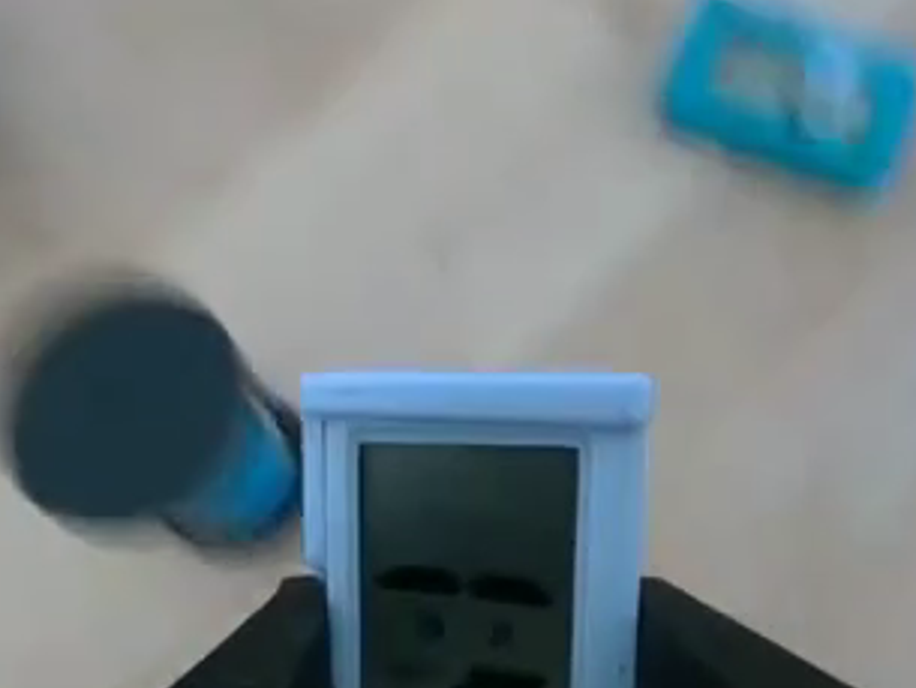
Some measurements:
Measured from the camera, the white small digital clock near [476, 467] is 0.10m away.
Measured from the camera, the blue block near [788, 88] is 0.26m away.
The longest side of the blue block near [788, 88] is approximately 0.06m.
